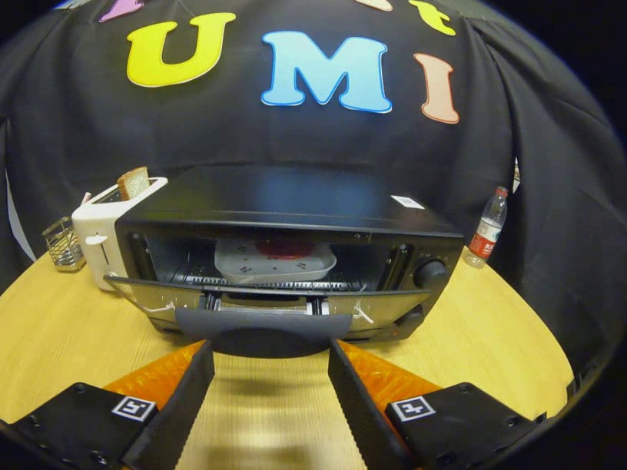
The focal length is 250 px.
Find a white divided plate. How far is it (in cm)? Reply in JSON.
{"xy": [248, 265], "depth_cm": 28.0}
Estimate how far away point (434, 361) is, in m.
0.250
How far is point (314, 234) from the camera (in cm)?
18.7
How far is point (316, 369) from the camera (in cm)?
25.2
